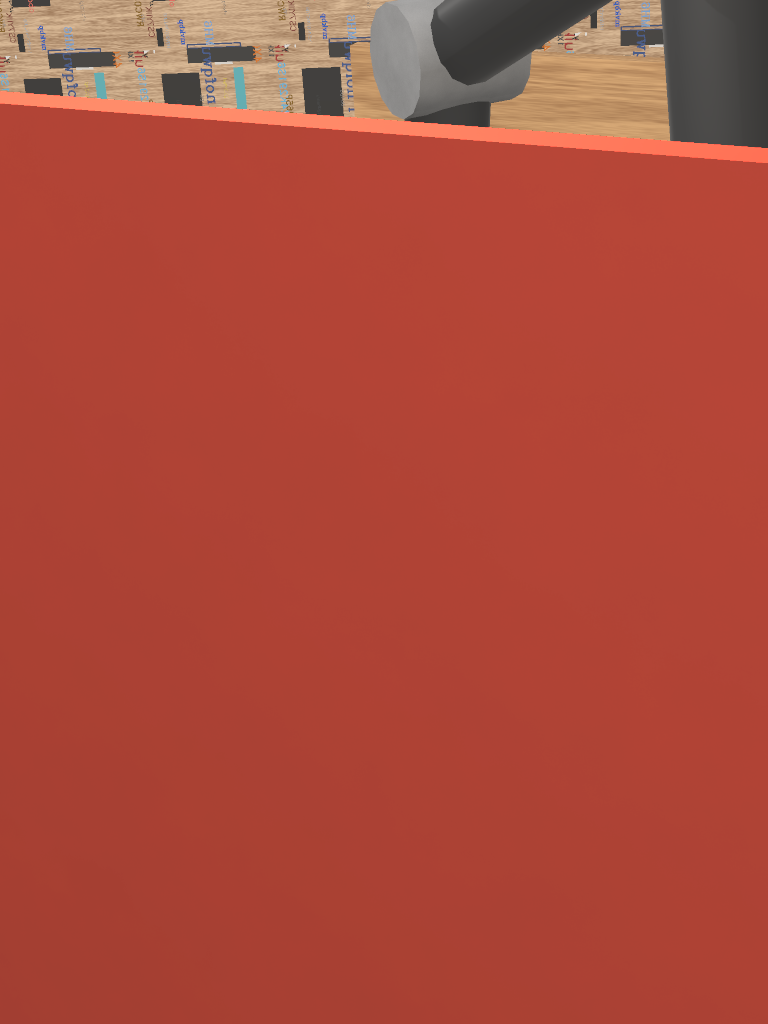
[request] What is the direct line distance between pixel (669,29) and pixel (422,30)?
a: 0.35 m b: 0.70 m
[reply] a: 0.35 m
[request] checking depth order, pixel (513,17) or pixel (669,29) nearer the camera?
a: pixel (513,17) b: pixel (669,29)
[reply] b: pixel (669,29)
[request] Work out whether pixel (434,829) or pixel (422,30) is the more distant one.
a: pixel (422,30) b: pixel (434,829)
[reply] a: pixel (422,30)
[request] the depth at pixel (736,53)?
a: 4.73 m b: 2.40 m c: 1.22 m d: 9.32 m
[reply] c: 1.22 m
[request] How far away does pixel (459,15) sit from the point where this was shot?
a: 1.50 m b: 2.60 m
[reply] a: 1.50 m
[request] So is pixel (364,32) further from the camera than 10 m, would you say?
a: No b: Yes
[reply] a: No
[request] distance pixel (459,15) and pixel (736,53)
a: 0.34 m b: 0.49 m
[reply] a: 0.34 m
